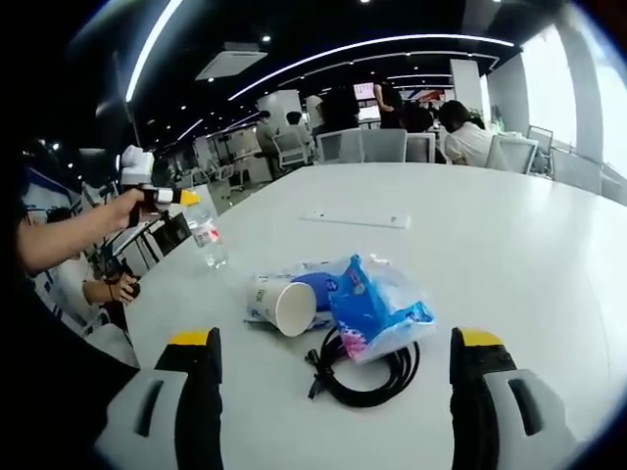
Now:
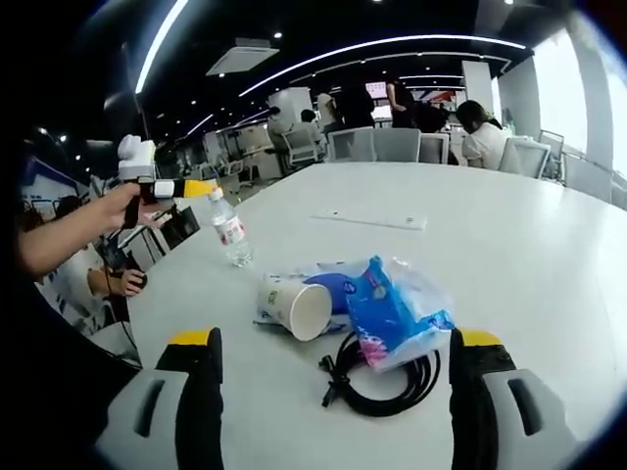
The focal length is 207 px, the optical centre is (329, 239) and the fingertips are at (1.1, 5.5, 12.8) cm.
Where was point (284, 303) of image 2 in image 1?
[270, 301]
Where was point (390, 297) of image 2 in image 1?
[368, 292]
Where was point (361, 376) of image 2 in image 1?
[345, 368]
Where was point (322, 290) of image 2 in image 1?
[306, 288]
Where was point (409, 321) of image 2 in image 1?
[384, 314]
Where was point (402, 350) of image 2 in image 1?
[379, 341]
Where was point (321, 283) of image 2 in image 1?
[306, 282]
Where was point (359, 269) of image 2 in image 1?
[341, 268]
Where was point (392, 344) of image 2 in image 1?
[370, 336]
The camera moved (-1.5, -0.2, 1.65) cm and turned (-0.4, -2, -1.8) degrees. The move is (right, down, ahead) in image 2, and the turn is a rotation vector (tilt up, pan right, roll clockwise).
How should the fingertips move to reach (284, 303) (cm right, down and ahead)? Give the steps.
Match in image 1: (270, 301)
Lens distortion: small
With the camera's turn undone = (270, 301) rotated by (0.4, 2, 1.8) degrees = (276, 297)
Parallax in x = 276 - 284 = -8 px, too small to triangulate
Depth: about 22.7 cm
Right of the camera: about -5.2 cm
Down from the camera: about 7.5 cm
From the fingertips = (right, down, depth) - fingertips = (-5.2, 7.5, 22.7) - (1.1, 5.5, 12.8) = (-6.3, 2.0, 9.9) cm
Would closing now pinch that exact spot? no
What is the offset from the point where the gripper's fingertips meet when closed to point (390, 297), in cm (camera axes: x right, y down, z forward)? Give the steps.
Match in image 1: (368, 292)
Lens distortion: too large to triangulate
Depth: about 20.9 cm
Right of the camera: about 6.5 cm
Down from the camera: about 6.2 cm
From the fingertips = (right, down, depth) - fingertips = (6.5, 6.2, 20.9) - (1.1, 5.5, 12.8) = (5.4, 0.7, 8.1) cm
Would closing now pinch that exact spot? no
